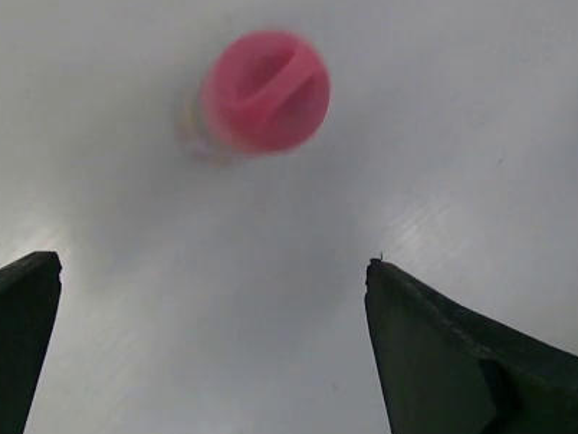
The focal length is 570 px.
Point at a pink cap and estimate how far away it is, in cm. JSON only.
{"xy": [265, 98], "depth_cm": 17.9}
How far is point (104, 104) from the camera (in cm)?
29.6
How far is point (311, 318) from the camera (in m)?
0.322
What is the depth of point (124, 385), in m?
0.304
